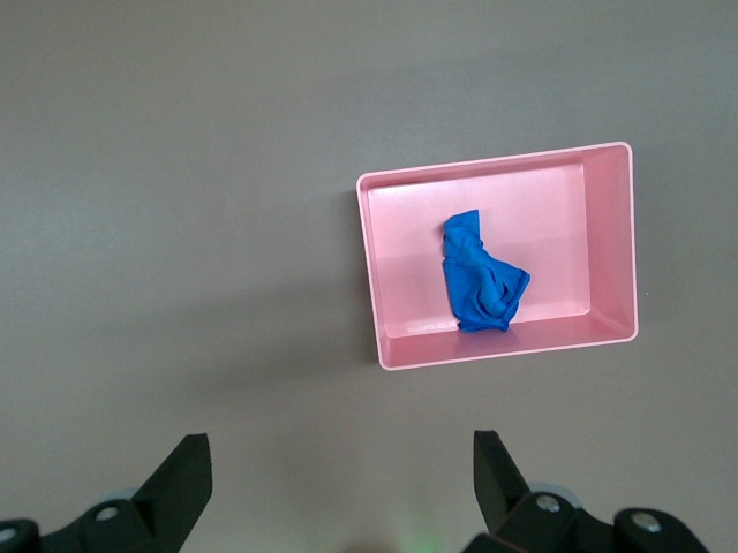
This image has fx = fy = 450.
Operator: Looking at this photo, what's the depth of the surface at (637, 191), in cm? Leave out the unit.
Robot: 60.3
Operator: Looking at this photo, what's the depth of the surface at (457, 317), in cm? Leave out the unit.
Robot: 62.3
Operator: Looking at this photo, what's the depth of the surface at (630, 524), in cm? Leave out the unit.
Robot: 9.5
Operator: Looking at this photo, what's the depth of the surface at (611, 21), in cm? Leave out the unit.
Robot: 56.8
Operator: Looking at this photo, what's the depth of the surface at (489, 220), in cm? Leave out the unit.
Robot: 61.1
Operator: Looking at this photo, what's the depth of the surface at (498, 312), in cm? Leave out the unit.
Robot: 57.3
